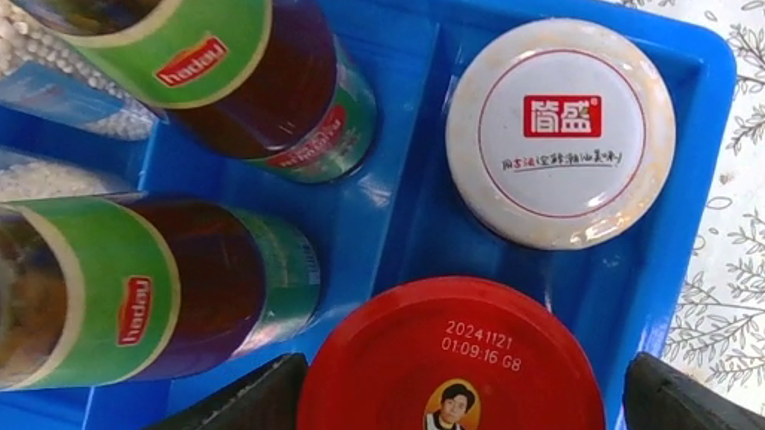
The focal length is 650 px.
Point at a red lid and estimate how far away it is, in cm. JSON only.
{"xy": [454, 414], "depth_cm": 13.4}
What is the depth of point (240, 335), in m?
0.181
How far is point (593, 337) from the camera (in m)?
0.223
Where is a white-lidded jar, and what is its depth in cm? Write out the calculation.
Position in the image: (560, 139)
Endpoints: (561, 20), (561, 249)
Span in pixels = 249 - 20 = 229 px
True span ≈ 6.1 cm
Depth = focal length · true span / span in pixels = 650 · 6.1 / 229 = 17.3 cm
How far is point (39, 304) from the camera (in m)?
0.105
